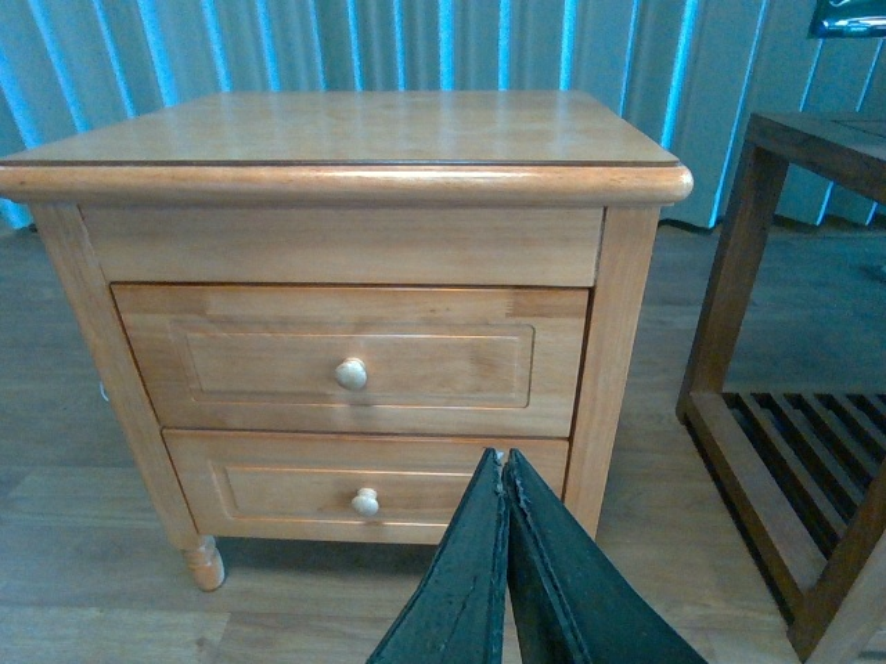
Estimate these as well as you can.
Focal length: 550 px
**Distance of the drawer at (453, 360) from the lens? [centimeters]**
roughly 45 centimeters

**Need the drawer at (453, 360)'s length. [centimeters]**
roughly 37 centimeters

